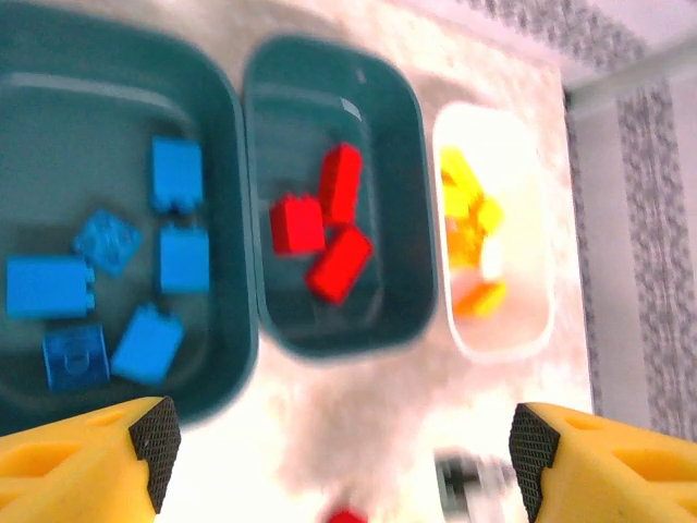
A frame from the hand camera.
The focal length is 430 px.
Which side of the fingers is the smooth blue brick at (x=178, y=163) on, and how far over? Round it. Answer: left: 11 centimetres
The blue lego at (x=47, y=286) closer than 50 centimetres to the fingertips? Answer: yes
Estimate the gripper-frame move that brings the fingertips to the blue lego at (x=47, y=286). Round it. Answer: left: 17 centimetres, down: 5 centimetres and forward: 14 centimetres
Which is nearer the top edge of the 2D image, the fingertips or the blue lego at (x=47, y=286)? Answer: the blue lego at (x=47, y=286)
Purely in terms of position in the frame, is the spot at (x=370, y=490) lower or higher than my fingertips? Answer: lower
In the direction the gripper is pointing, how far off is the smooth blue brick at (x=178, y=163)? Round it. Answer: 22 centimetres
